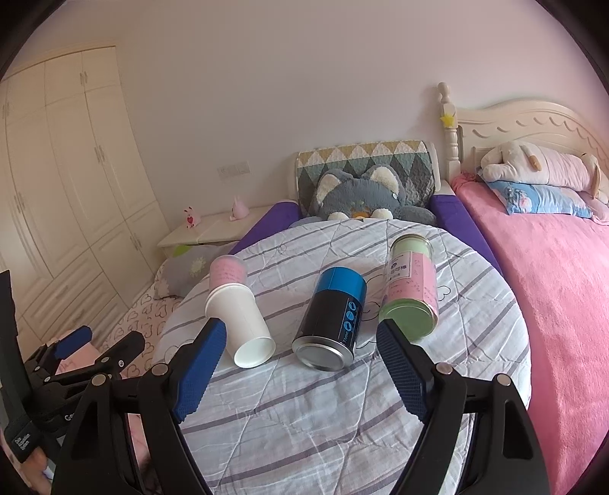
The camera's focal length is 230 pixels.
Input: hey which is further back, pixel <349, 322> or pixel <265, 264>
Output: pixel <265, 264>
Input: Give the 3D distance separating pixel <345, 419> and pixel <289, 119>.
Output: approximately 1.347 m
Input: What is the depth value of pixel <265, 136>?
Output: approximately 1.247 m
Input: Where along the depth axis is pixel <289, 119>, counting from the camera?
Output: approximately 1.145 m
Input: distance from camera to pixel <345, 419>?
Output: approximately 0.185 m
